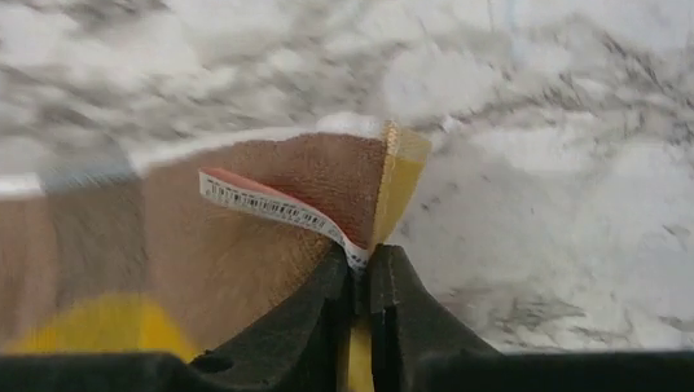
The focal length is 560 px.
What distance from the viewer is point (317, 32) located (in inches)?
13.12

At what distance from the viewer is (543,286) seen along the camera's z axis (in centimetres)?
31.1

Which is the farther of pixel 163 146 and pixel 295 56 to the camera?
pixel 163 146

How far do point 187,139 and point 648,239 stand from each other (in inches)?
10.93

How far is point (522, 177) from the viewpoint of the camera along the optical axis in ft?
1.02

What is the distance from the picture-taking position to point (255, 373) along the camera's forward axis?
0.232 feet

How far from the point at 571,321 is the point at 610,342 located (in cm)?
2.4

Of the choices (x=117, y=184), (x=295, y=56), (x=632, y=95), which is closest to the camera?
(x=632, y=95)

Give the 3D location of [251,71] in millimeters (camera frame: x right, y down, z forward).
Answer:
(-57, -76, 345)

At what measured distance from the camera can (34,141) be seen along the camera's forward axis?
0.39 meters

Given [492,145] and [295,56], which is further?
[295,56]

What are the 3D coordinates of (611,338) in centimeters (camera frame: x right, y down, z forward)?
(14.8, 8.0, 30.3)

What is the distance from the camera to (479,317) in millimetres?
320

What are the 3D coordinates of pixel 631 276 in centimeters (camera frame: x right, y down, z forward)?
(15.7, 4.4, 29.8)

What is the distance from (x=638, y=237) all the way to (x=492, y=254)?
0.08m

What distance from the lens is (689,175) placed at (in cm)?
28.8

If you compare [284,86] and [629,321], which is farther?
[284,86]

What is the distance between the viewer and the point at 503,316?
0.32 m

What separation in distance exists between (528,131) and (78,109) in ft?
0.93

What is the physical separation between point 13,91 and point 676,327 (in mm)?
436

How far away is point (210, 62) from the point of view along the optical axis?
13.83 inches

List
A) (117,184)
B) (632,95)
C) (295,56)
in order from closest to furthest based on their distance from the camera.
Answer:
(632,95)
(295,56)
(117,184)

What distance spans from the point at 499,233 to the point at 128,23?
0.866ft
